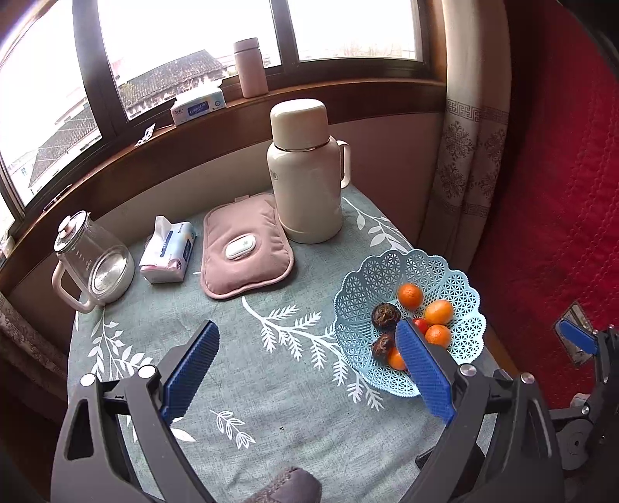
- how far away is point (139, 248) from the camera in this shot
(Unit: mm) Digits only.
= 504
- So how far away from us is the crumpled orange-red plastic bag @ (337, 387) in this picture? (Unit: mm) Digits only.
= no crumpled orange-red plastic bag visible
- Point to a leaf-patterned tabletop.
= (232, 371)
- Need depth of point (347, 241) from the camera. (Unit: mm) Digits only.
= 442
